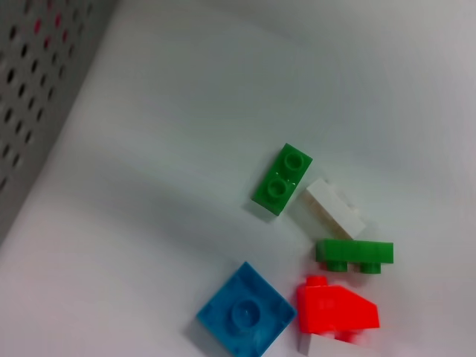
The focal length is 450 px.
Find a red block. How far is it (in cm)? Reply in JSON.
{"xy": [332, 309], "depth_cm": 19.6}
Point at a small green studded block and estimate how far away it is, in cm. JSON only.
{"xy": [336, 253], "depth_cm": 20.2}
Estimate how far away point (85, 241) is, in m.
0.20
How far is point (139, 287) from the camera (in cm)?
20.1
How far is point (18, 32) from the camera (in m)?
0.14
